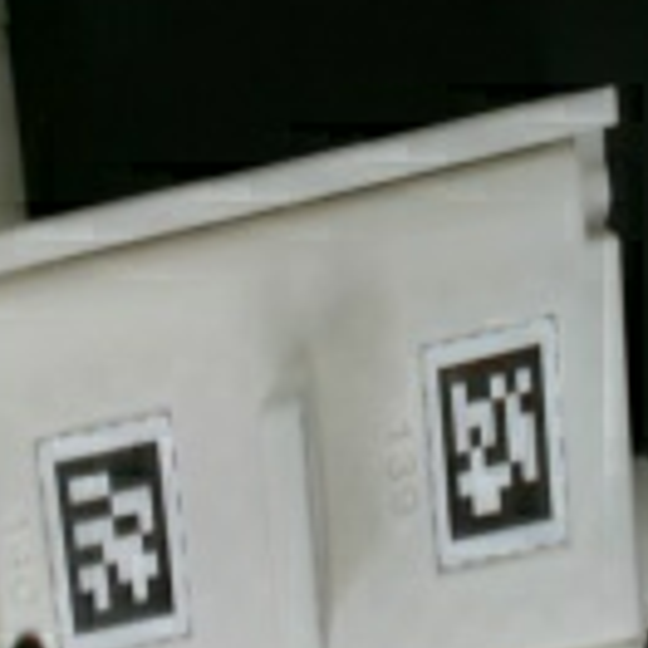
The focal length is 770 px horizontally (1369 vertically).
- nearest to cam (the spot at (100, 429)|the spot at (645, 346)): the spot at (100, 429)
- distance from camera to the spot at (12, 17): 20.6 centimetres
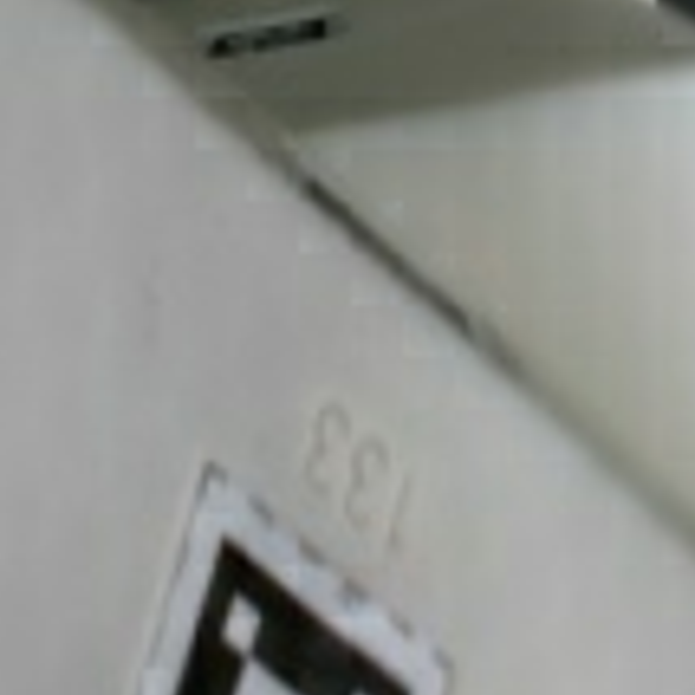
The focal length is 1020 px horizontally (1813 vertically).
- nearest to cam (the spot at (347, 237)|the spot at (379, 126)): the spot at (347, 237)
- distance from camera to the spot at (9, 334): 9.1 centimetres
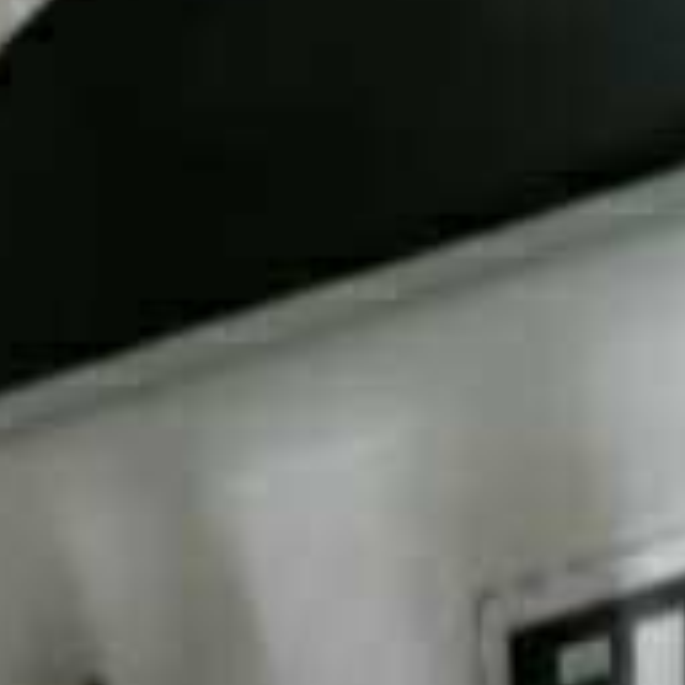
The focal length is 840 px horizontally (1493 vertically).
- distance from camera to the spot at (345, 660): 8.3 centimetres
